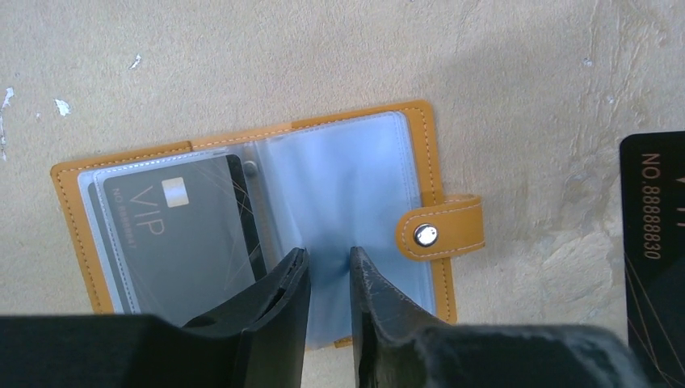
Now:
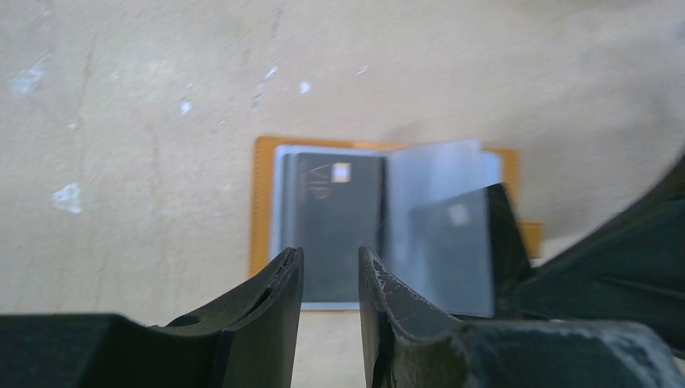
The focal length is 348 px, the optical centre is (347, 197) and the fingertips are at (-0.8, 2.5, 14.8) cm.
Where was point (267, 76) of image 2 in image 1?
[4, 105]
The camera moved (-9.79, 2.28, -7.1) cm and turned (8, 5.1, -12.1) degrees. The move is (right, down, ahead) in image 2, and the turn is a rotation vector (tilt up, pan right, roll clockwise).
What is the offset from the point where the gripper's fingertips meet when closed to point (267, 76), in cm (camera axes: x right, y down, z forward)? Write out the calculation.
Same point in image 1: (4, 105)
Lens distortion: small
Corrected for the turn = (4, 105) rotated by (-8, -5.1, 12.1) degrees = (-21, 73)
Disparity in x = -21 - 267 = -288 px
Pixels from centre = -21 - 347 = -368 px
Depth = (focal length × move right - pixels from centre × move ahead) / disparity = (348 × (-9.79) - (-368) × (-7.1)) / (-288) = (-3406.92 - 2612.8) / (-288) = -6019.72 / (-288) = 20.9 cm
Right of the camera = (x - centre x) × depth / focal length = (267 - 347) × 20.9 / 348 = -4.8 cm
Down from the camera = (y - centre y) × depth / focal length = (76 - 197) × 20.9 / 348 = -7.3 cm
Offset = (right, down, depth) - fingertips = (-4.8, -7.3, 20.9) - (-0.8, 2.5, 14.8) = (-4.0, -9.8, 6.1) cm
Between the fingers? no
